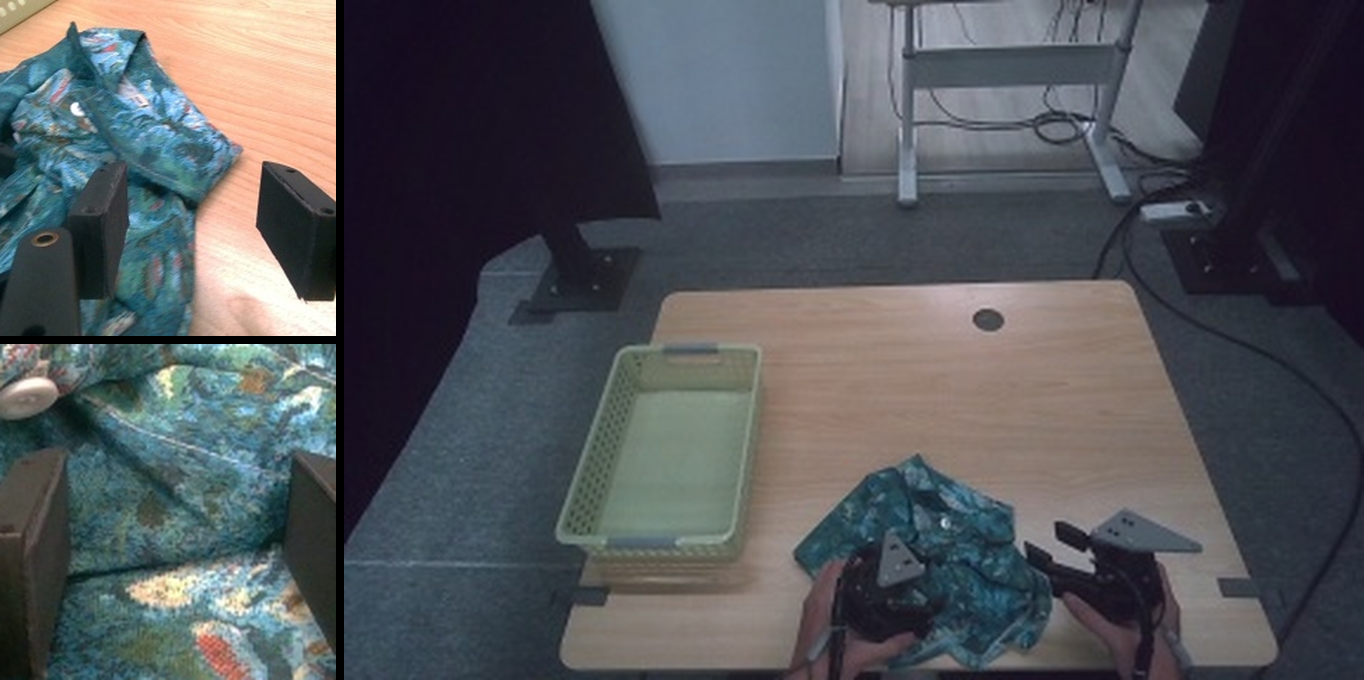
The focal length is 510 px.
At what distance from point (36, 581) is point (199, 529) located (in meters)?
0.034

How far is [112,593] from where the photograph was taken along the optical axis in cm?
9.2

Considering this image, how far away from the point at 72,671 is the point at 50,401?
46 millimetres

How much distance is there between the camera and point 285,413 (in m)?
0.099

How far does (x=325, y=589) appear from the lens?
0.085 metres

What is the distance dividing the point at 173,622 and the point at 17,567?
0.110ft

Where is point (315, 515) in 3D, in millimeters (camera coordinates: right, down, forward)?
(24, 0, 87)

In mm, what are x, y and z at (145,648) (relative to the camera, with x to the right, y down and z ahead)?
(-4, 23, 89)

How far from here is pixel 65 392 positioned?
0.091m

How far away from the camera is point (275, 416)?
0.323 feet

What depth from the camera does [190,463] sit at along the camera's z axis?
0.308 ft

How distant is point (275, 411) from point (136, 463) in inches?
1.13

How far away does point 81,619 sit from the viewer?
89mm

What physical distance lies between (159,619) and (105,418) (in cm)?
3.8

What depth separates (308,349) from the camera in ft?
0.345

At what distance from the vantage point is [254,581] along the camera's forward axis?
0.316ft

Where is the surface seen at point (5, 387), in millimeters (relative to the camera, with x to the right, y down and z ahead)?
(-30, -23, 92)
